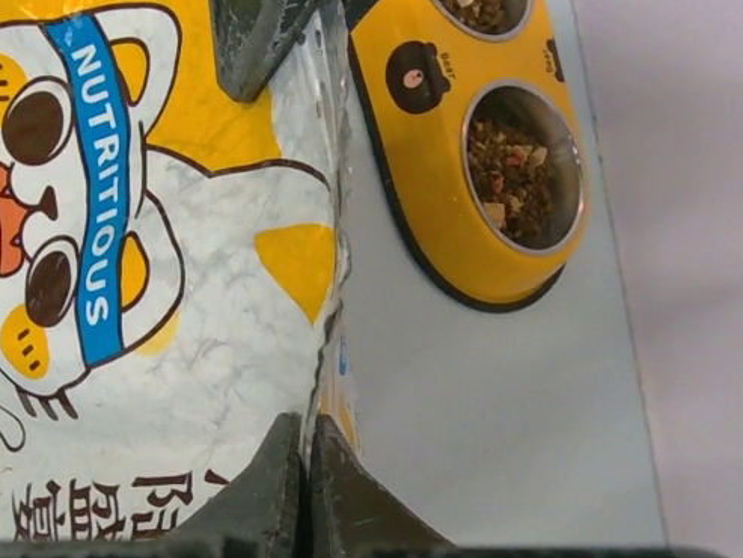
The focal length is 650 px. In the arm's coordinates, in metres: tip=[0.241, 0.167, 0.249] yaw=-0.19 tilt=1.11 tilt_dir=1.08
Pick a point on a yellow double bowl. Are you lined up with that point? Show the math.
Yellow double bowl: pixel (436, 68)
Where the gripper would land if it went straight down: (82, 437)
Error right in the image ≈ 0.224 m
Error up in the image ≈ 0.262 m
Image right, in the arm's axes = (cos(yaw), sin(yaw)) = (cos(-0.19), sin(-0.19)) = (0.982, -0.189)
Image up, in the arm's axes = (-sin(yaw), cos(yaw)) = (0.189, 0.982)
Move = error right × image right + error up × image up = 0.224 × (0.982, -0.189) + 0.262 × (0.189, 0.982) = (0.269, 0.215) m
Target = tip + move = (0.241, 0.167) + (0.269, 0.215) = (0.510, 0.382) m
Length of the move = √(0.269² + 0.215²) = 0.344 m
Lined up (within 0.02 m)? 0.344 ≥ 0.02, so no
